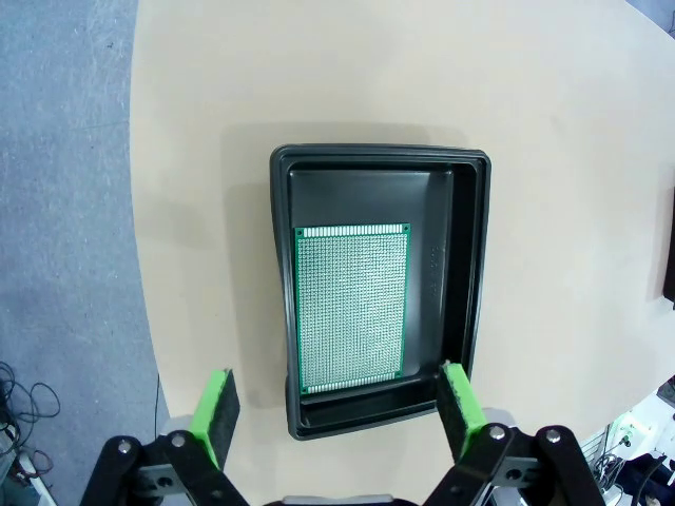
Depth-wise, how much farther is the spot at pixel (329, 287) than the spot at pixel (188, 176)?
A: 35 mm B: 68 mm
A: 35 mm
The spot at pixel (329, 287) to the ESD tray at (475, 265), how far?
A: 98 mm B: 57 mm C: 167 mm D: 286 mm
A: 98 mm
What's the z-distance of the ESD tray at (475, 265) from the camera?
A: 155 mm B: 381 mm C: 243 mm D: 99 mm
C: 243 mm
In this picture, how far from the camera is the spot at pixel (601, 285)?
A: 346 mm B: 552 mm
A: 346 mm
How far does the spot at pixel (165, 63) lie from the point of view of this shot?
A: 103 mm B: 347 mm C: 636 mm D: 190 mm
D: 190 mm
